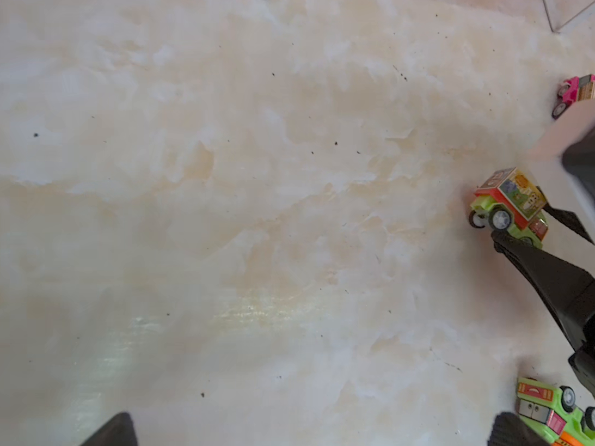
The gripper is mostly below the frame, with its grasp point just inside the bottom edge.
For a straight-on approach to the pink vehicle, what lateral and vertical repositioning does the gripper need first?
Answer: Right: 8.8 inches, up: 1.7 inches.
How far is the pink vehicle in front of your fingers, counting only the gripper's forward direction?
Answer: ~9.8 inches.
